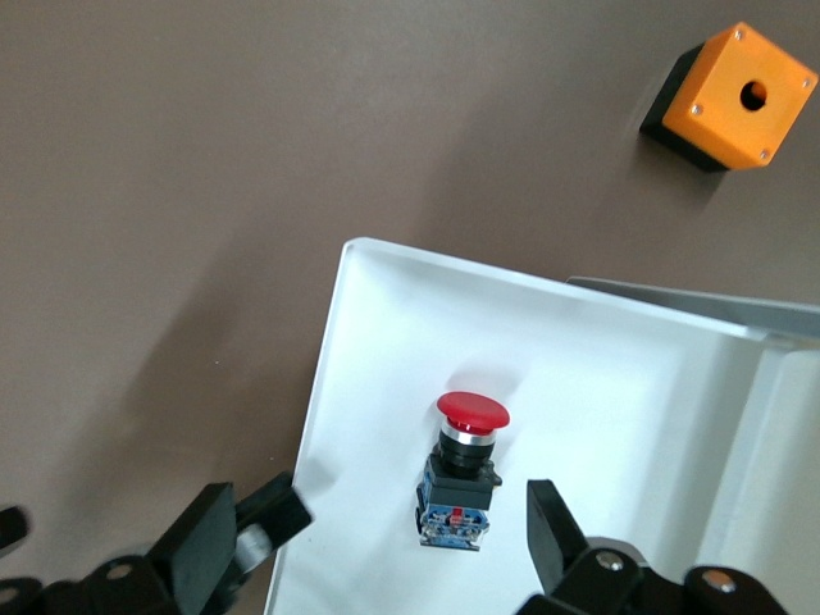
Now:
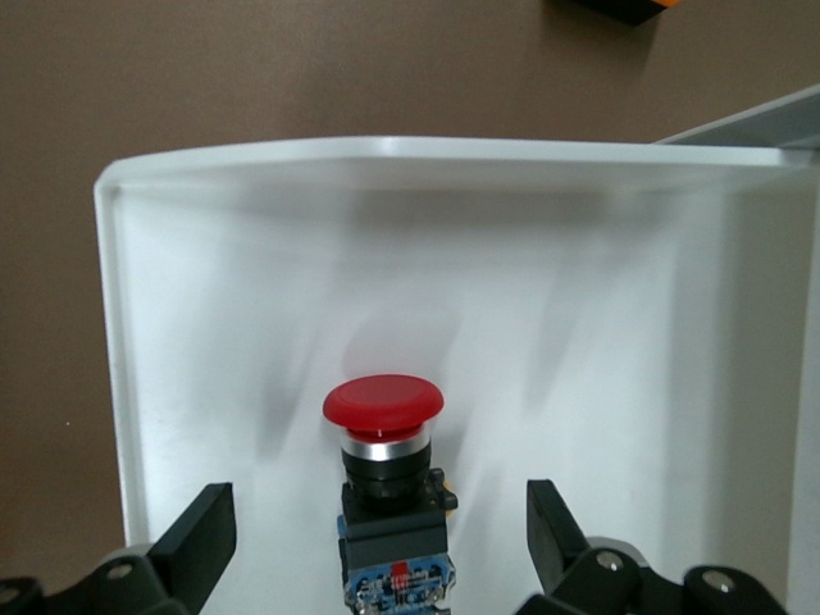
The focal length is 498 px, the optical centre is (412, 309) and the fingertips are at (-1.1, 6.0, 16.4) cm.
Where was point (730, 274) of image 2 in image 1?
[713, 386]
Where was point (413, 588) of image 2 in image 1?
[462, 526]
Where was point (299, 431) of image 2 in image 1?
[411, 412]
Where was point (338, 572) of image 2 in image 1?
[414, 503]
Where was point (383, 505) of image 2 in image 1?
[457, 471]
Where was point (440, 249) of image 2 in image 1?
[529, 326]
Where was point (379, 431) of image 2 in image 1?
[468, 426]
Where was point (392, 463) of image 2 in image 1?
[470, 447]
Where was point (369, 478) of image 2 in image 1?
[454, 452]
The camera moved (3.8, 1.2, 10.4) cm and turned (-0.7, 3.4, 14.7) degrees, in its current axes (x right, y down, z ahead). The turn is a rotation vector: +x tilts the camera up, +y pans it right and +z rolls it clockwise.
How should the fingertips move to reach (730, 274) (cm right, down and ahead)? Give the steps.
In image 1: (713, 386)
Lens distortion: small
Corrected for the turn = (713, 386) rotated by (0.7, -3.4, -14.7) degrees = (682, 305)
Parallax in x = 682 - 730 = -48 px
Pixels from centre = 682 - 412 = 270 px
Depth = (focal length * move right - pixels from centre * move ahead) / parallax = (498 * 3.8 - 270 * 10.4) / (-48) = (1892.4 - 2808) / (-48) = -915.6 / (-48) = 19.1 cm
Right of the camera = (x - centre x) * depth / focal length = (730 - 412) * 19.1 / 498 = 12.2 cm
Down from the camera = (y - centre y) * depth / focal length = (274 - 309) * 19.1 / 498 = -1.3 cm
Offset = (right, down, depth) - fingertips = (12.2, -1.3, 19.1) - (-1.1, 6.0, 16.4) = (13.3, -7.3, 2.7) cm
If I closed now, would that point be between the fingertips? no
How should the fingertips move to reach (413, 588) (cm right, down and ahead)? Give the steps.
In image 1: (462, 526)
Lens distortion: small
Corrected for the turn = (462, 526) rotated by (0.7, -3.4, -14.7) degrees = (484, 502)
Parallax in y = 502 - 588 = -86 px
Pixels from centre = 502 - 309 = 193 px
Depth = (focal length * move down - pixels from centre * move ahead) / parallax = (498 * 1.2 - 193 * 10.4) / (-86) = (597.6 - 2007.2) / (-86) = -1409.6 / (-86) = 16.4 cm
Right of the camera = (x - centre x) * depth / focal length = (413 - 412) * 16.4 / 498 = 0.0 cm
Down from the camera = (y - centre y) * depth / focal length = (588 - 309) * 16.4 / 498 = 9.2 cm
Offset = (right, down, depth) - fingertips = (0.0, 9.2, 16.4) - (-1.1, 6.0, 16.4) = (1.1, 3.2, 0.0) cm
If I closed now, would that point be between the fingertips? no
